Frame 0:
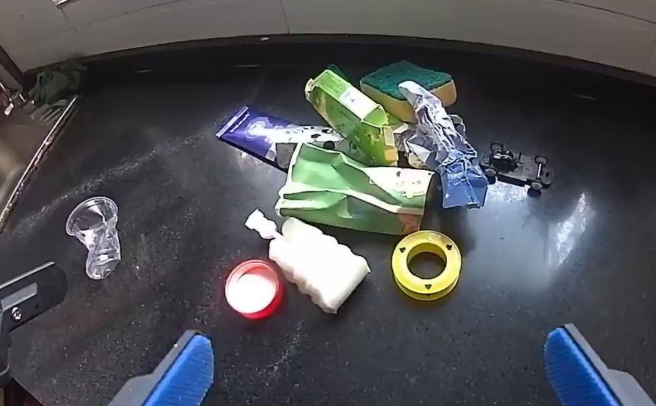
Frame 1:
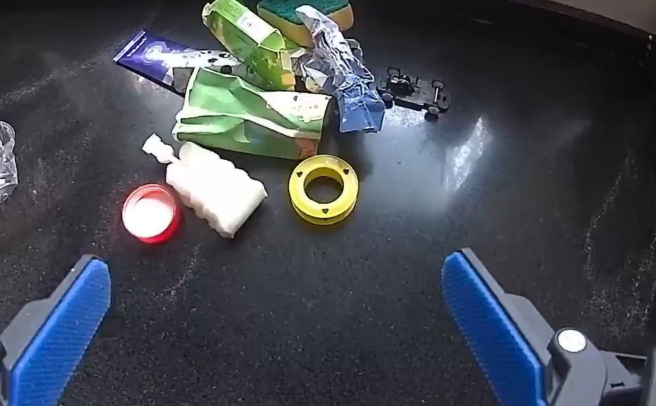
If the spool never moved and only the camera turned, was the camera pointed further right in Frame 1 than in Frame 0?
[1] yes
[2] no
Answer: [1] yes
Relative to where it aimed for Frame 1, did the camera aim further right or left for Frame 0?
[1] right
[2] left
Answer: [2] left
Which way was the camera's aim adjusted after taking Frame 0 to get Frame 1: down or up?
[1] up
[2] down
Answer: [2] down
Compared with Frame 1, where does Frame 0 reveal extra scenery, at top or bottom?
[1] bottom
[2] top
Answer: [2] top
